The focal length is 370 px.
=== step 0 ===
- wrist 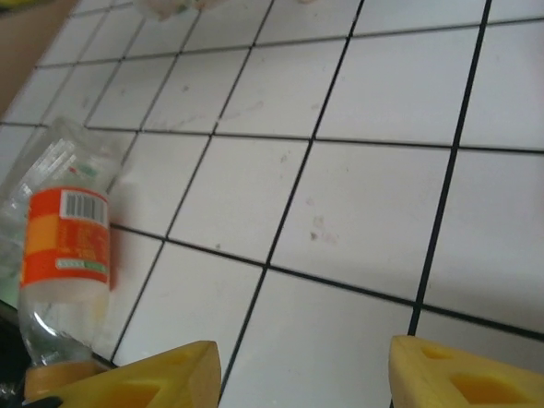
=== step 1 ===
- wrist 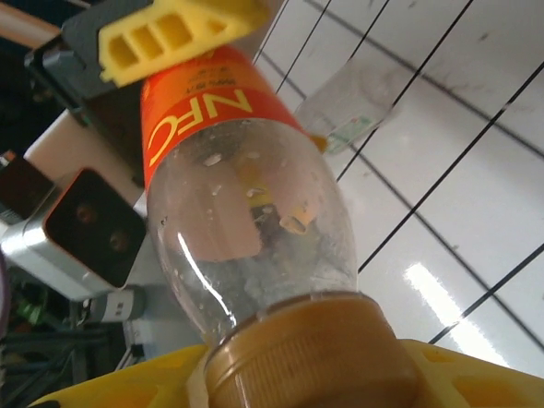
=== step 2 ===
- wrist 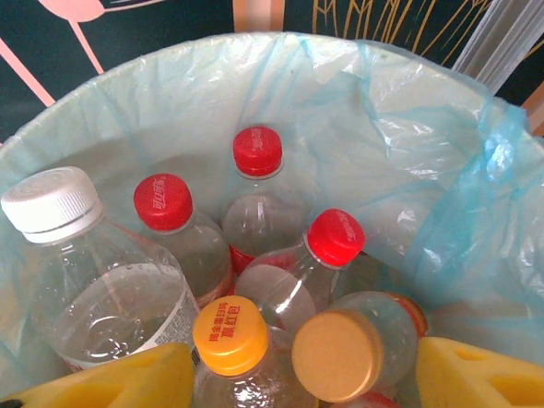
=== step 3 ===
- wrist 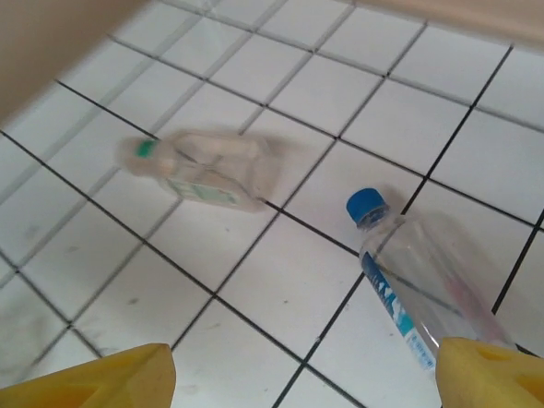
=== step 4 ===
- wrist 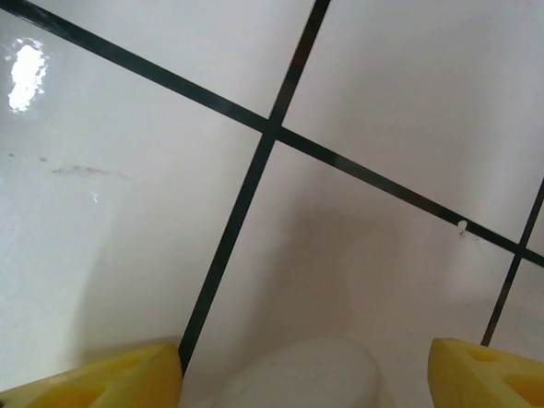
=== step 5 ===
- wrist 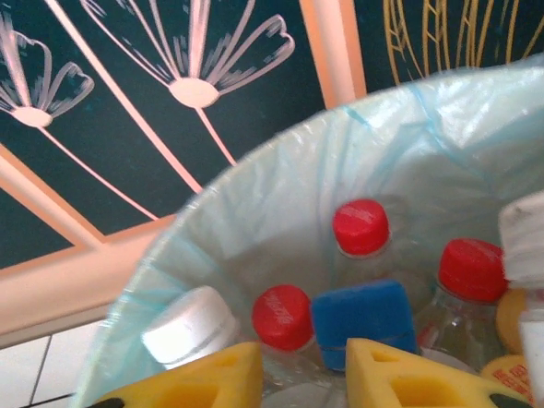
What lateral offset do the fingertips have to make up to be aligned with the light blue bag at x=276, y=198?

0.5 inches to the left.

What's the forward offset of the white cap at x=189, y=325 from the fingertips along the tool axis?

About 1.3 inches.

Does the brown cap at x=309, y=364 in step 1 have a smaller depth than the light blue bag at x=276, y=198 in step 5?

Yes.

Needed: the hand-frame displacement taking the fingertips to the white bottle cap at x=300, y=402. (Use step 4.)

0.0 inches to the left, 0.9 inches down and 0.2 inches forward.

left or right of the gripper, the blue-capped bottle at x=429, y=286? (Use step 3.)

Right.

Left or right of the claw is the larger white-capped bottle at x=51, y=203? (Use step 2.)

Left.

